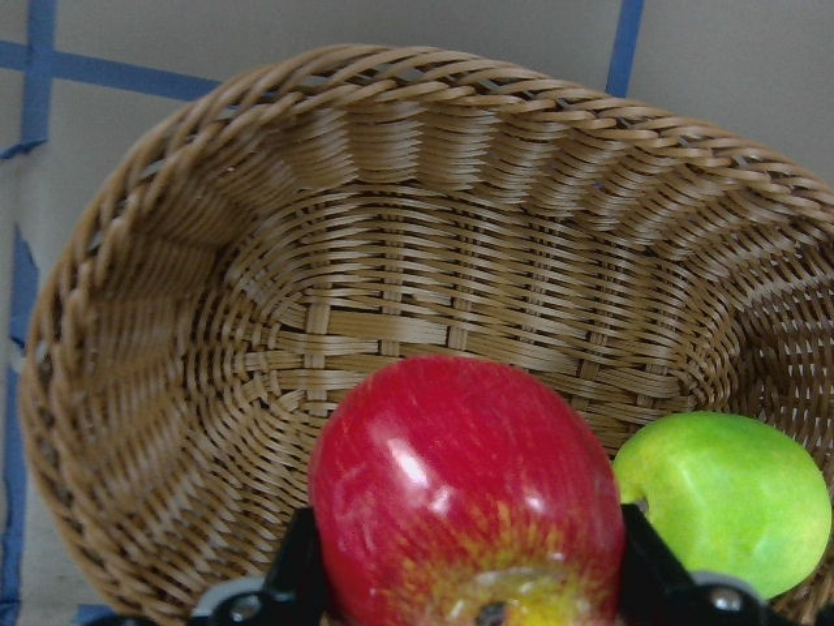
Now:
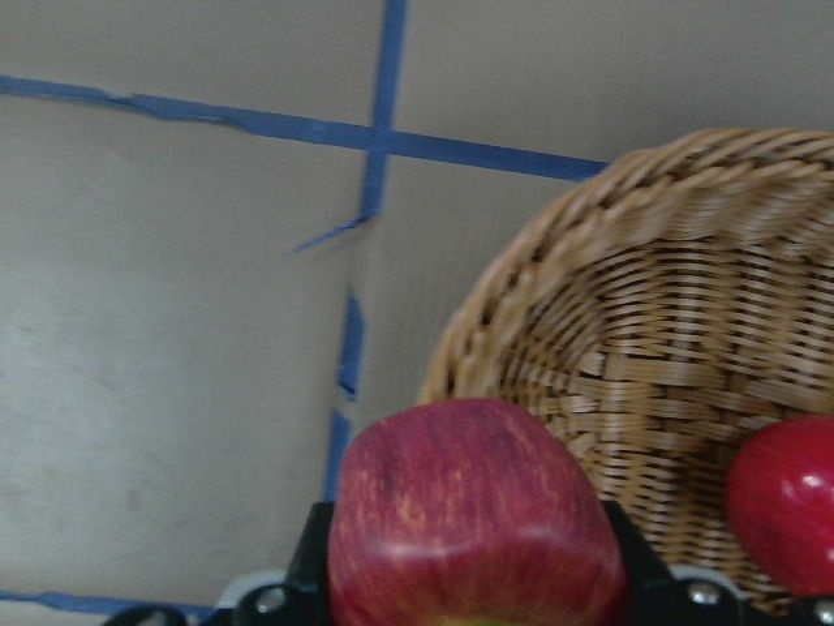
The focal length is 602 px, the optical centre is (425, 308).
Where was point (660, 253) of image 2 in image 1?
[361, 197]
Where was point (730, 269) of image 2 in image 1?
[442, 217]
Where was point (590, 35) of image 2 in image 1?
out of view
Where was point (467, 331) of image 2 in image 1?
[70, 264]
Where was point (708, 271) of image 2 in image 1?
[418, 219]
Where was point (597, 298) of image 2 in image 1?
[293, 242]
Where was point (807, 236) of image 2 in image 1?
[513, 182]
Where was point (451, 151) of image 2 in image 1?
[124, 77]
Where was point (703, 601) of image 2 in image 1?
on the gripper
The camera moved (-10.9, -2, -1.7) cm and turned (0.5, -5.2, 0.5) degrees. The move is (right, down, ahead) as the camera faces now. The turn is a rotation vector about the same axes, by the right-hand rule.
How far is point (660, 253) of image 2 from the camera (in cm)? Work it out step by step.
In image 1: (361, 197)
Lens distortion: small
With the camera's turn undone = (361, 197) rotated by (-0.5, 5.2, -0.5) degrees = (415, 203)
Shift in x = 415 − 660 = -245 px
Pixels from centre = 415 − 425 = -10 px
Depth = (focal length × move right − pixels from centre × move ahead) / shift = (602 × (-10.9) − (-10) × (-1.7)) / (-245) = (-6561.8 − 17) / (-245) = -6578.8 / (-245) = 26.9 cm
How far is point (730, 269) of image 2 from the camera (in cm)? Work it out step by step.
In image 1: (442, 217)
Lens distortion: small
With the camera's turn undone = (442, 217) rotated by (-0.5, 5.2, -0.5) degrees = (496, 221)
Shift in x = 496 − 730 = -234 px
Pixels from centre = 496 − 425 = 71 px
Depth = (focal length × move right − pixels from centre × move ahead) / shift = (602 × (-10.9) − 71 × (-1.7)) / (-234) = (-6561.8 − (-120.7)) / (-234) = -6441.1 / (-234) = 27.5 cm
